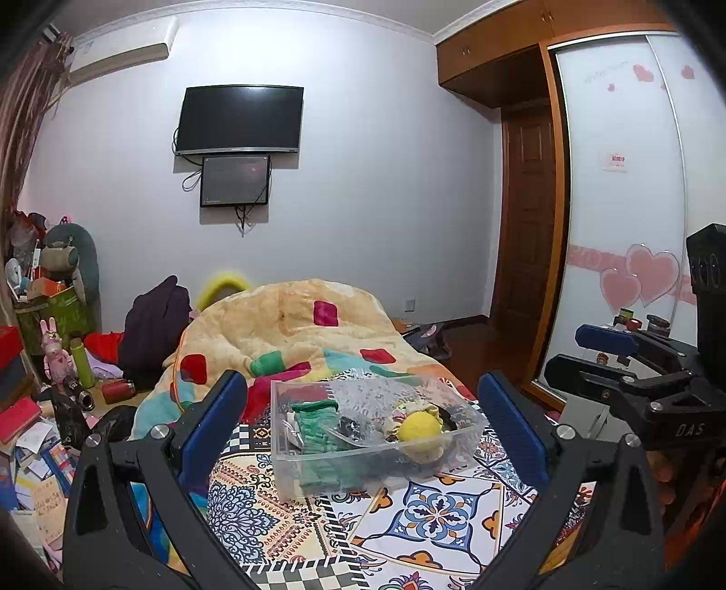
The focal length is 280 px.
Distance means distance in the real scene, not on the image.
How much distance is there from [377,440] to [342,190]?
1.635 m

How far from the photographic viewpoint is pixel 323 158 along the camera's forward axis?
5.198 feet

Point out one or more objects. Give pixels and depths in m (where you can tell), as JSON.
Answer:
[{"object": "see-through plastic box", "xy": [377, 447]}, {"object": "bright patterned tile-print sheet", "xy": [436, 513], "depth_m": 0.230}, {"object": "round fuzzy yellow ball", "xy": [420, 431], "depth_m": 0.287}, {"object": "folded green knit cloth", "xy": [318, 436], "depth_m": 0.288}]

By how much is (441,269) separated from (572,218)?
3.940 feet

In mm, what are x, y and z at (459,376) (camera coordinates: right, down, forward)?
(609, 526, 1638)

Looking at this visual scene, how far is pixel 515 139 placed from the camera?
75.25 inches

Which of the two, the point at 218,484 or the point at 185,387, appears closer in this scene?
the point at 218,484

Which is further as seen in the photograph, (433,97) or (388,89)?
(433,97)

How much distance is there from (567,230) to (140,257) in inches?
93.32

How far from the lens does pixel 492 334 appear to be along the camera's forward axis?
227.9 cm

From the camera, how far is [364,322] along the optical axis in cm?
98.0

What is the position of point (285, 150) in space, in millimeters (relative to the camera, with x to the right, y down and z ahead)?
(-452, -825, 1413)

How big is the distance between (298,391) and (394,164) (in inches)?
69.59

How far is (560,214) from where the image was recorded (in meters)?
1.100

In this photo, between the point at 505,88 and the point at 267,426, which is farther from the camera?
the point at 505,88

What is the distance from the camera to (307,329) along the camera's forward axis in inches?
33.47

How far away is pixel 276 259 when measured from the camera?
1642 millimetres

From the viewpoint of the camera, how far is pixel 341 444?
267mm
